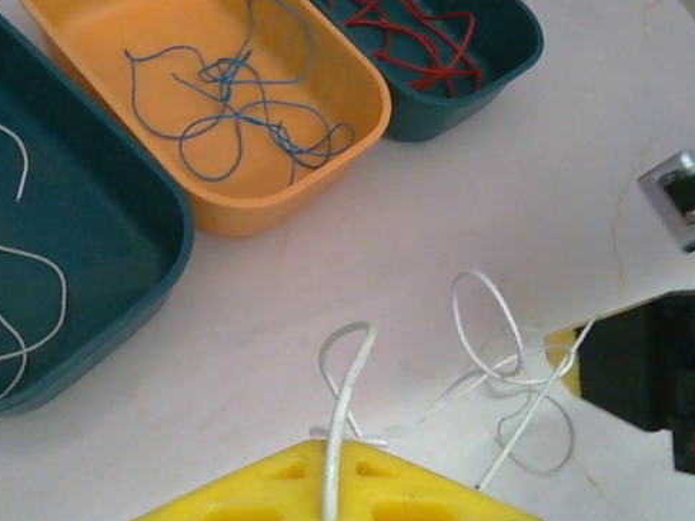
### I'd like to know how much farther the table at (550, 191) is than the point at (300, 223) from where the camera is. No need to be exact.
8 centimeters

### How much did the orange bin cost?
I can't tell its price from the photo.

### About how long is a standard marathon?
A standard marathon is about 42.2 kilometres long.

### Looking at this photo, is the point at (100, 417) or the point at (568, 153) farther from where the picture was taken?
the point at (568, 153)

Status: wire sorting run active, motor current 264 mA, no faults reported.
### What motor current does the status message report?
264 mA

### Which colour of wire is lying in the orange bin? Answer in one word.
Blue

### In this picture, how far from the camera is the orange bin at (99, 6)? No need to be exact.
41 centimeters

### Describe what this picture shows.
Bins holding wires sit on a pale surface, with loose white wire near a yellow gripper finger and a black part at the right.

